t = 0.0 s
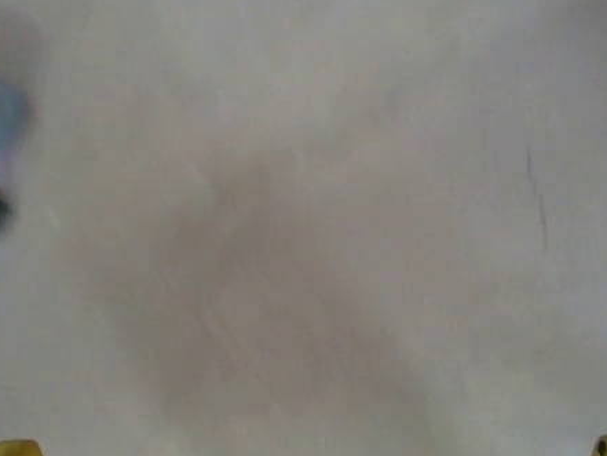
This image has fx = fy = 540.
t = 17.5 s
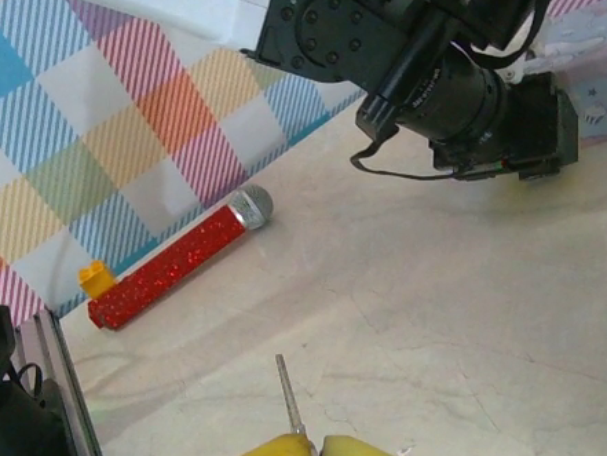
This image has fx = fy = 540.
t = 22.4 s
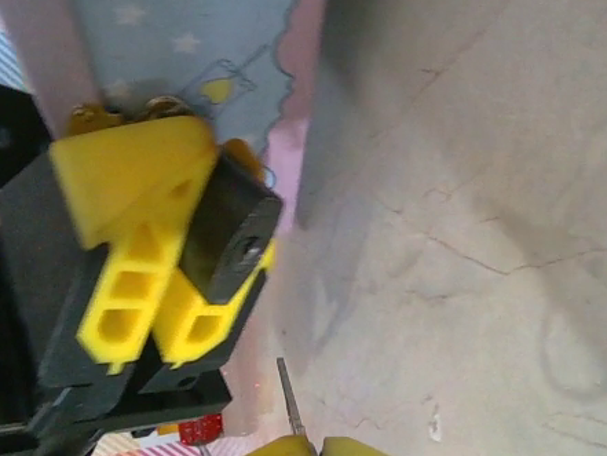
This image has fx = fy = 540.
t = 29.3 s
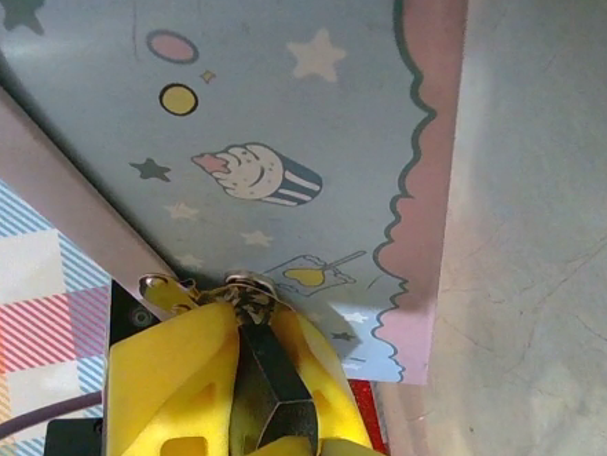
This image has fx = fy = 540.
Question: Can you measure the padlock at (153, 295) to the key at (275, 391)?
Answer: 42 mm

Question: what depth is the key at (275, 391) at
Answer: 98 mm

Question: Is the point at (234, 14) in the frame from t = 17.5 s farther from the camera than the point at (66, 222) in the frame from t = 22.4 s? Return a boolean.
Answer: True

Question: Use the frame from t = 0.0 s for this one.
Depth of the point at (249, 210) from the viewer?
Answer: 313 mm

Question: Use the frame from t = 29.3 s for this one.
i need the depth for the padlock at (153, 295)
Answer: 124 mm

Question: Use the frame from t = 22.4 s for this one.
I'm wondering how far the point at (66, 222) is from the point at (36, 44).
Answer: 39 mm

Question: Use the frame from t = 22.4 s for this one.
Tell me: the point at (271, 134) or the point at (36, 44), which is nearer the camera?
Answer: The point at (36, 44)

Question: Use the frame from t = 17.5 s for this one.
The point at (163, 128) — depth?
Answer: 782 mm

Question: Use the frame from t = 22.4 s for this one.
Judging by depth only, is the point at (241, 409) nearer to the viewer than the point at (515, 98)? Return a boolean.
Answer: False

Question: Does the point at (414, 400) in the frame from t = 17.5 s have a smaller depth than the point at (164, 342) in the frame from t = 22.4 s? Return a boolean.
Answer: False

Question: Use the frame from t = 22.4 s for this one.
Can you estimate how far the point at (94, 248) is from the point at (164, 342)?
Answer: 42 mm

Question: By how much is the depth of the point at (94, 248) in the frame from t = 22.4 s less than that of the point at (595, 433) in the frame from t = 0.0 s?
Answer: 85 mm

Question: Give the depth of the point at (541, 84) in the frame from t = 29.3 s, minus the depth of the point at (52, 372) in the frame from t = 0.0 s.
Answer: -204 mm

